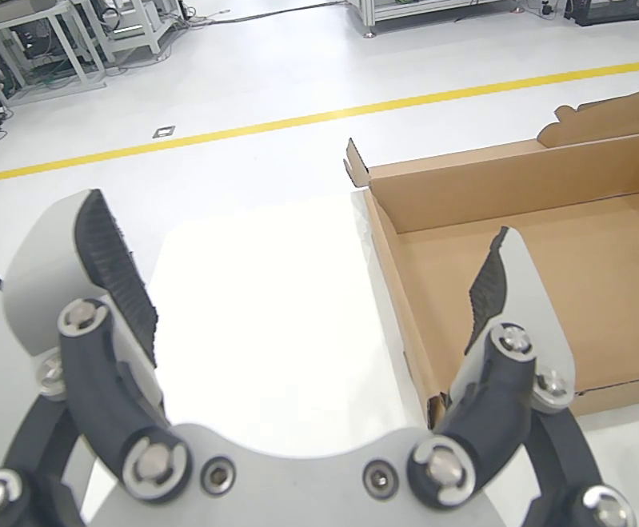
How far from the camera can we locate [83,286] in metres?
0.084

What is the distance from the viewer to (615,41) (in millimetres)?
2138

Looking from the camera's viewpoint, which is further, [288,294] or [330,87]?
[330,87]

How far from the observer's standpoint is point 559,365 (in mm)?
88

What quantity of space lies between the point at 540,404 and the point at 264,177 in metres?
1.704

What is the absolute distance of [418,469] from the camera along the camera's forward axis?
0.205 feet

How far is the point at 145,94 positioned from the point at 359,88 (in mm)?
1606

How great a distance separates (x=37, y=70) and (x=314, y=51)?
281.4cm

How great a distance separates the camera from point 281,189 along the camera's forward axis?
164.0 cm

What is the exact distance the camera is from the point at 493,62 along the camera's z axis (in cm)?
214.7

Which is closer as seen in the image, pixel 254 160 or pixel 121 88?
pixel 254 160

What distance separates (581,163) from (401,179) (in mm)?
186

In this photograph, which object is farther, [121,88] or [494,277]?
[121,88]

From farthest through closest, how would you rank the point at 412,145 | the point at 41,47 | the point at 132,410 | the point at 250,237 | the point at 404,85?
the point at 41,47 > the point at 404,85 > the point at 412,145 > the point at 250,237 > the point at 132,410

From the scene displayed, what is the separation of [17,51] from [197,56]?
181.0cm

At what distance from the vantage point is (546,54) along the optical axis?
83.81 inches

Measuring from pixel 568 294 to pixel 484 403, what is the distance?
32.3 cm

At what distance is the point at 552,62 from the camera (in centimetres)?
205.9

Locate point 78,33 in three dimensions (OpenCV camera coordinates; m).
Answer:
(-2.103, -1.988, 2.925)

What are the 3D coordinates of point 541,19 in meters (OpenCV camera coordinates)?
(1.565, -1.688, 2.478)

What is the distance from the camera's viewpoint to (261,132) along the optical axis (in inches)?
77.96

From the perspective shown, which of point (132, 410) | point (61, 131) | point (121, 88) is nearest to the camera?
point (132, 410)

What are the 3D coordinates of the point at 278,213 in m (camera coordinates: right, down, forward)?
(-0.050, -0.061, 0.464)
